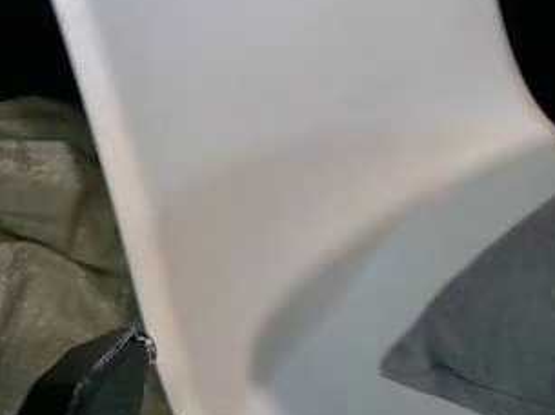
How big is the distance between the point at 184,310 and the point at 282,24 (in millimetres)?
192

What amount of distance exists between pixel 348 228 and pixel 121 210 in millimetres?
220

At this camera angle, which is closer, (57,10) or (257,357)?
(57,10)

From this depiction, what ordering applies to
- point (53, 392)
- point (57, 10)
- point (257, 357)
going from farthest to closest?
point (257, 357)
point (57, 10)
point (53, 392)

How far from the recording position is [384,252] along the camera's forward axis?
1.919 feet

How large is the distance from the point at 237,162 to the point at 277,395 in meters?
0.164

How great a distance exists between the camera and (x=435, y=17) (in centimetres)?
56.3

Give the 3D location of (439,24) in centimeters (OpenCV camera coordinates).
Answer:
(12.3, -13.8, 56.8)

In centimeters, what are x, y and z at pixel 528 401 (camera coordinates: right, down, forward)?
(8.9, 6.8, 25.1)

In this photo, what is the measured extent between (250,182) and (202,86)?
7.3 centimetres

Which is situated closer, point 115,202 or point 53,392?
point 53,392

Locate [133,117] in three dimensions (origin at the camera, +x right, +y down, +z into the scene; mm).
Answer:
(-75, -47, 403)

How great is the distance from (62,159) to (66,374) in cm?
37.4

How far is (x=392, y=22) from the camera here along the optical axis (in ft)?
1.780

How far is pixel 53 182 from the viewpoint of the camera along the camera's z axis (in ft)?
1.468

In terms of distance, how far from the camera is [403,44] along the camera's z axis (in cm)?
55.5

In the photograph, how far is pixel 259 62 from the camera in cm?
47.9

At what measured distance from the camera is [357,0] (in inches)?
20.42

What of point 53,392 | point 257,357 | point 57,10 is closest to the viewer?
point 53,392

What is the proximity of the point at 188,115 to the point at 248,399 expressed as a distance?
0.193 meters

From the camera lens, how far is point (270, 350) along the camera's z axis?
51.3 cm

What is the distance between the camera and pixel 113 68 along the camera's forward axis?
0.390 m

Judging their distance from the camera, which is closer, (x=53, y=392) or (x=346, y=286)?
(x=53, y=392)
